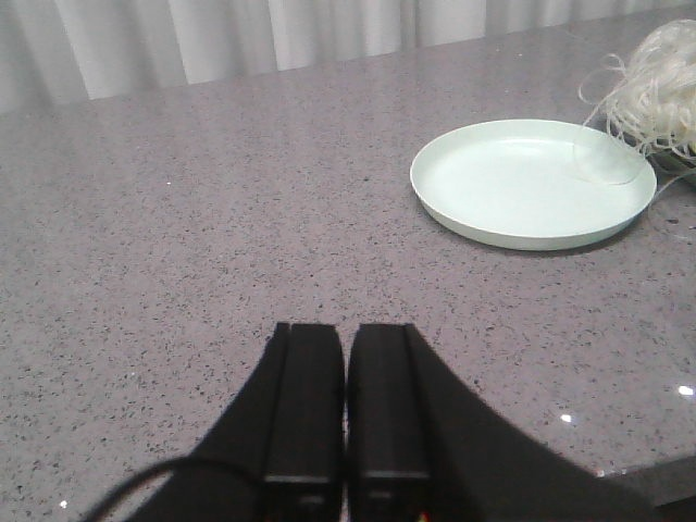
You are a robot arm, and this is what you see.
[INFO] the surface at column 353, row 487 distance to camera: 8 centimetres
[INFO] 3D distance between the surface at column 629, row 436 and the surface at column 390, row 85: 51 centimetres
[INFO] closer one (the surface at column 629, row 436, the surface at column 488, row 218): the surface at column 629, row 436
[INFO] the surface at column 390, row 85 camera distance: 67 centimetres
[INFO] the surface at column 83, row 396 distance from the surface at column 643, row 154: 43 centimetres
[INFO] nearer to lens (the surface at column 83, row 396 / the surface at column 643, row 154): the surface at column 83, row 396
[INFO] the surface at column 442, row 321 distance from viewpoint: 33 centimetres
